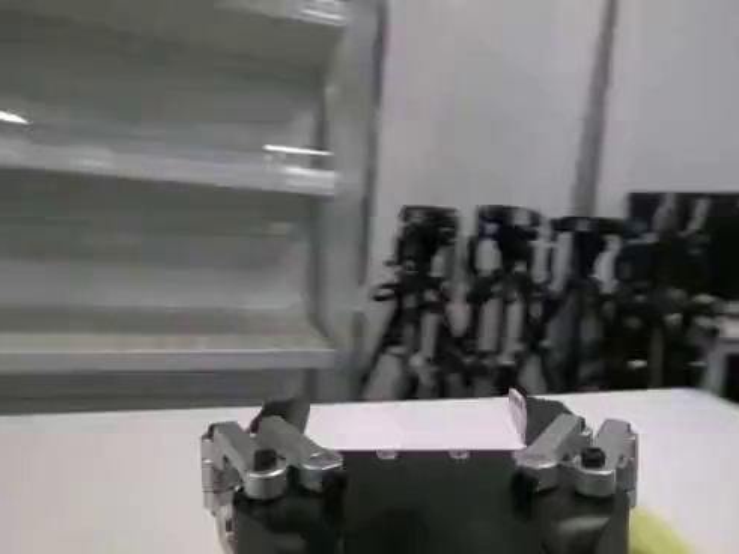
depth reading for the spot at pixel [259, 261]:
1.4 metres.
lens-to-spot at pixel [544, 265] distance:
1.6 metres.
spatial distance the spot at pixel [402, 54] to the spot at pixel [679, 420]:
1.4 metres.
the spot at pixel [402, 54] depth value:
1.6 metres.
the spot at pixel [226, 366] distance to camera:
1.0 metres.
